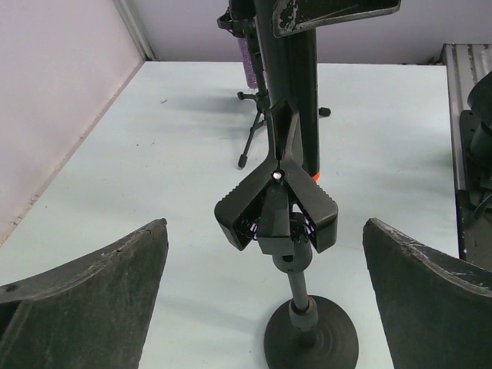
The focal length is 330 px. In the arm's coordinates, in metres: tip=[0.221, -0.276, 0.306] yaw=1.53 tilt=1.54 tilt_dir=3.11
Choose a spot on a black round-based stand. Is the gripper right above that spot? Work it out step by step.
Black round-based stand: pixel (333, 351)
Spot straight below the gripper: (265, 226)
Offset right in the picture ≈ 0.024 m
Offset up in the picture ≈ 0.006 m, after correcting for the viewing angle (in raw pixels, the point is below the landing spot)
Picture right, in the arm's axes = (cos(yaw), sin(yaw)) = (cos(1.53), sin(1.53)) = (0.041, 0.999)
Picture up, in the arm's axes = (-sin(yaw), cos(yaw)) = (-0.999, 0.041)
Move = offset right × picture right + offset up × picture up = 0.024 × (0.041, 0.999) + 0.006 × (-0.999, 0.041) = (-0.005, 0.024) m
Target = tip + move = (0.221, -0.276) + (-0.005, 0.024) = (0.216, -0.252) m
Distance to move = √((-0.005)² + 0.024²) = 0.025 m
Lined up (within 0.02 m)? 0.025 ≥ 0.02, so no
